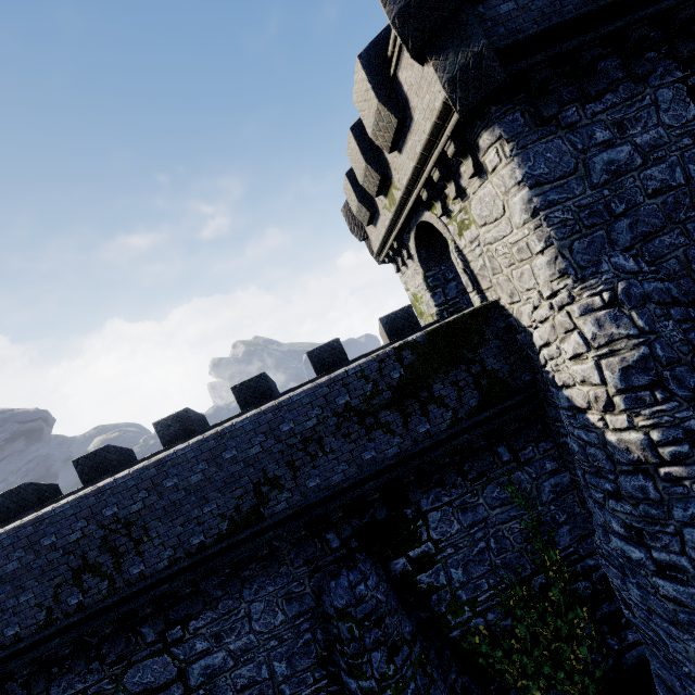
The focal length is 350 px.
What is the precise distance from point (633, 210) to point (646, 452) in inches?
172

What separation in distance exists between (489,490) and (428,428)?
252 centimetres

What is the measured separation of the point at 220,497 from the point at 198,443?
1403 mm

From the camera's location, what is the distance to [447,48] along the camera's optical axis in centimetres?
607

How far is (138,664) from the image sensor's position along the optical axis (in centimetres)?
850

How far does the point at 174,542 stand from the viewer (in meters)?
8.19

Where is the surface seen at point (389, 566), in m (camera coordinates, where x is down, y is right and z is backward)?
(5.63, 1.08, -8.95)

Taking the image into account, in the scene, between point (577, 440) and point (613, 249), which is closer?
point (613, 249)

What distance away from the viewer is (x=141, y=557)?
26.7ft

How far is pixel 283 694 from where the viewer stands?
28.4ft

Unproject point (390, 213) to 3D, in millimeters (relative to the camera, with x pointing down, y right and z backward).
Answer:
(-4622, 1478, -11977)

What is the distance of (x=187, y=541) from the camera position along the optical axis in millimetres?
8203

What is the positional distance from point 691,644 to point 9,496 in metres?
18.8

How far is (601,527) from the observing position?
25.4 ft

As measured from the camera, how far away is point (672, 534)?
19.9 ft

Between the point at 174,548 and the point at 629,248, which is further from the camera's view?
the point at 174,548

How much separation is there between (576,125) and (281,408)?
833 centimetres

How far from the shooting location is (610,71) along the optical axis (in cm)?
651

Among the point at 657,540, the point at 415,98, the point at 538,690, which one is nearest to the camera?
the point at 657,540

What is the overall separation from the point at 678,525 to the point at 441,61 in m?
9.05

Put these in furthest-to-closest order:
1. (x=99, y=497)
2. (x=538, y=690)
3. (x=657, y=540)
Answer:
(x=538, y=690) → (x=99, y=497) → (x=657, y=540)

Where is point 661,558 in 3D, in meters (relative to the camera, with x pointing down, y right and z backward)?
(3.80, 5.65, -6.25)
